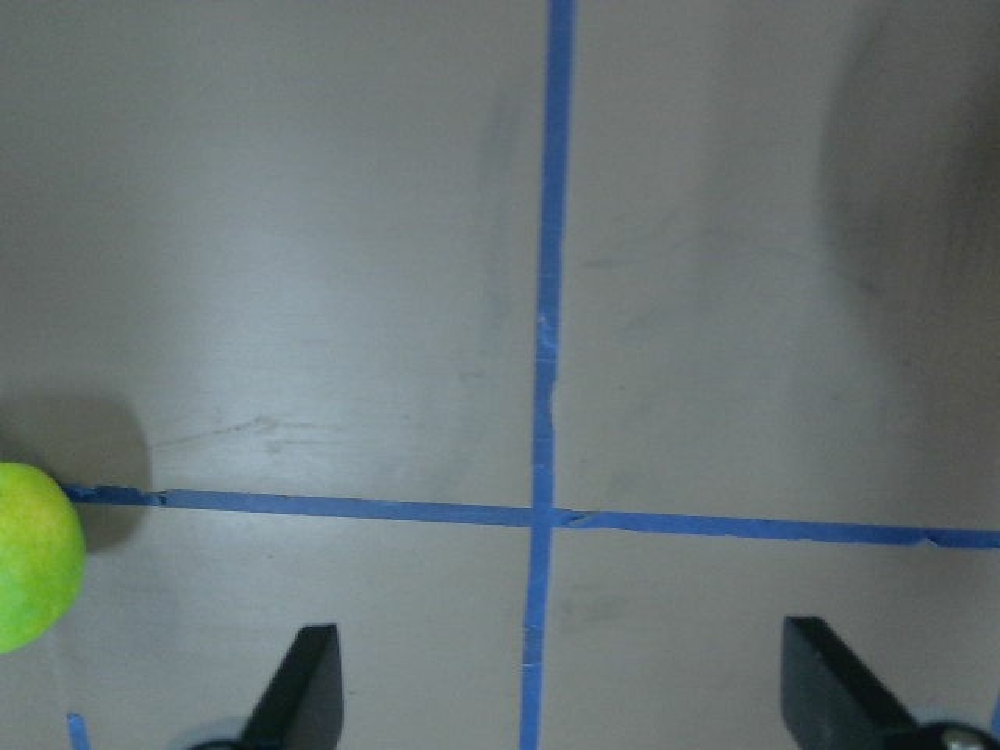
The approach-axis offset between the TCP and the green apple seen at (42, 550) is 14 cm.
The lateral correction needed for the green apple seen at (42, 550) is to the left.
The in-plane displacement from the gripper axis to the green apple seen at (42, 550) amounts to 20 cm to the left and 3 cm down.
